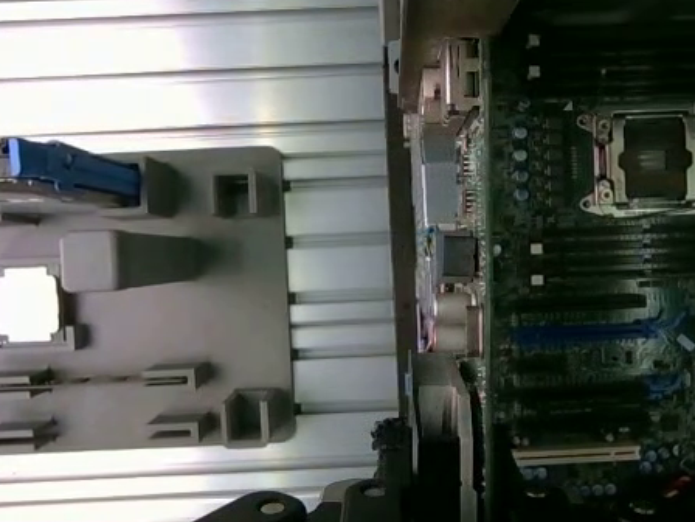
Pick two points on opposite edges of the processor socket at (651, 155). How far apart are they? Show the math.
True size ≈ 7.3 cm
Edges: (650, 106), (654, 213)
Size in the image = √((654 − 650)² + (213 − 106)²) = 107 px
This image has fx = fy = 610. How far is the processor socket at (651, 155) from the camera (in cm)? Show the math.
Depth = focal length × true size / size in the image = 610 × 7.3 / 107 = 41.6 cm
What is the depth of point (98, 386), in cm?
41.7
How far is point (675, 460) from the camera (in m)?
0.42
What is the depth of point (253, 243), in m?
0.43
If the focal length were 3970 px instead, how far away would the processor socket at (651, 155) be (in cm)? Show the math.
Depth = focal length × true size / size in the image = 3970 × 7.3 / 107 = 270.9 cm
